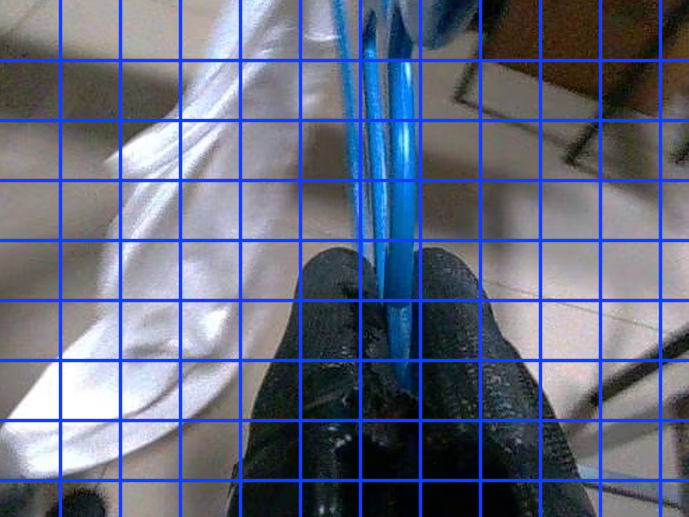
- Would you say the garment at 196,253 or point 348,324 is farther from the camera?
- the garment at 196,253
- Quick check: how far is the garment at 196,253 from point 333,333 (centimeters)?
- ~32.5 centimetres
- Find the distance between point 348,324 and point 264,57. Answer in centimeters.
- ~25.2 centimetres
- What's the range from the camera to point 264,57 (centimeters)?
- ~29.0 centimetres
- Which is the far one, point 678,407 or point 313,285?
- point 678,407
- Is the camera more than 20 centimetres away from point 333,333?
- no
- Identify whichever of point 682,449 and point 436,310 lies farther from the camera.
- point 682,449
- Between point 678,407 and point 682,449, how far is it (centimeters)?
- ~4.7 centimetres
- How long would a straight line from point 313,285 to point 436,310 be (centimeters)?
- ~1.7 centimetres
